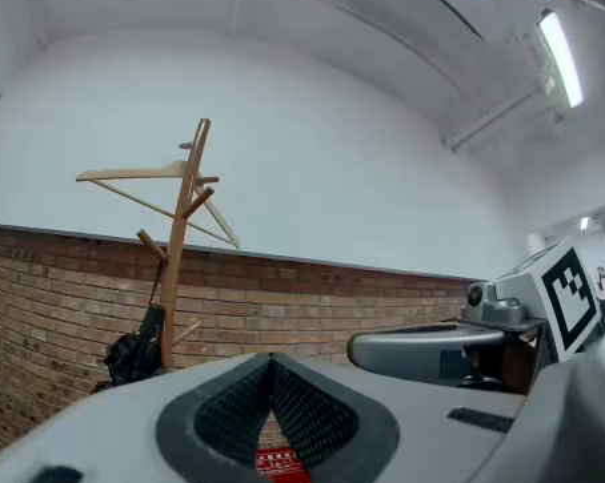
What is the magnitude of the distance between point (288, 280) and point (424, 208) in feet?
3.413

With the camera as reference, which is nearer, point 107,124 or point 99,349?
point 99,349

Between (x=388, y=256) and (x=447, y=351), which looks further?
(x=388, y=256)

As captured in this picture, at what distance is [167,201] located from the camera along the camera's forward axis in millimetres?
654

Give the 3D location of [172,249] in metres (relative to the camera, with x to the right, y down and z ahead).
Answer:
(-0.265, 0.014, 0.358)

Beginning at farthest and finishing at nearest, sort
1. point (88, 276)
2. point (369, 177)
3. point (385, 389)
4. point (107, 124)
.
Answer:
point (369, 177) → point (107, 124) → point (88, 276) → point (385, 389)

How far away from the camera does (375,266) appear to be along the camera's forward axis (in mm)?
969

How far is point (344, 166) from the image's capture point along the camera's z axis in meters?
1.062

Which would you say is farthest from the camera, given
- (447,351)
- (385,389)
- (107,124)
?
(107,124)

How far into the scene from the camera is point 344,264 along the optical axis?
902 mm

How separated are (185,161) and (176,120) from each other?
1.918 feet

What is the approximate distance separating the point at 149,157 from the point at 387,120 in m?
1.608

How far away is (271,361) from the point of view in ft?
0.309

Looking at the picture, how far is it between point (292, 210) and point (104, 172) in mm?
678

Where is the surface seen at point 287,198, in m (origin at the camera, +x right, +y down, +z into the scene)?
(-0.064, -0.186, 0.866)

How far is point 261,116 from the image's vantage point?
0.951m

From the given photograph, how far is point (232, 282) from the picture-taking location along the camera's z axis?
0.806 metres

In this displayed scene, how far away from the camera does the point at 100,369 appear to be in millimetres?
472

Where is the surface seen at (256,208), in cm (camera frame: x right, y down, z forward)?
(-18.4, -13.8, 79.7)

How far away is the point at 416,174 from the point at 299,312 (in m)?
1.242

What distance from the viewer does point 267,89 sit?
103.0cm

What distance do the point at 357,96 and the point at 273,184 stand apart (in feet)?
3.776

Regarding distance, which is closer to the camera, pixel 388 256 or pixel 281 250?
pixel 281 250
